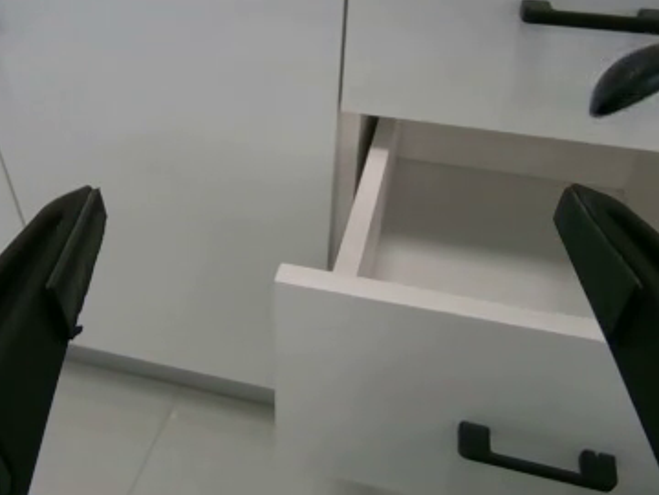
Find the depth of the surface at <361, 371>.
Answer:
Roughly 39.6 centimeters.
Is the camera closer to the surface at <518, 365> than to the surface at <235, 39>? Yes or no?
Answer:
Yes.
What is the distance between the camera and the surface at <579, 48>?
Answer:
Roughly 47.5 centimeters.
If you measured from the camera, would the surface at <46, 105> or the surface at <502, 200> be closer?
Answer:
The surface at <46, 105>.
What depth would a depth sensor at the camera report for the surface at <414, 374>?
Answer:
Roughly 38.8 centimeters.
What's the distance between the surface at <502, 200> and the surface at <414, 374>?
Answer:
Roughly 39.4 centimeters.
